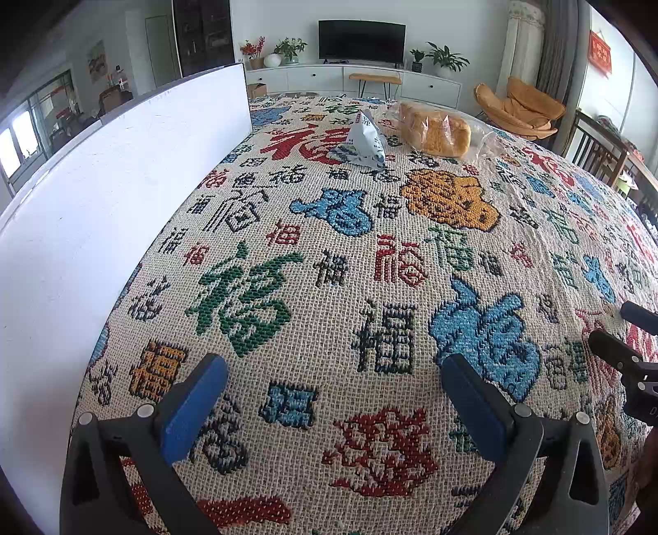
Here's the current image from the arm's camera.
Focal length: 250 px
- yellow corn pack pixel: no yellow corn pack in this image
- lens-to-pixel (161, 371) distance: 10 centimeters
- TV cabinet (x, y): (318, 80)
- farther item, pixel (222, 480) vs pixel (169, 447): pixel (222, 480)
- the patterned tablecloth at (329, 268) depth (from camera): 14 centimeters
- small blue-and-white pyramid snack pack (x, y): (364, 142)
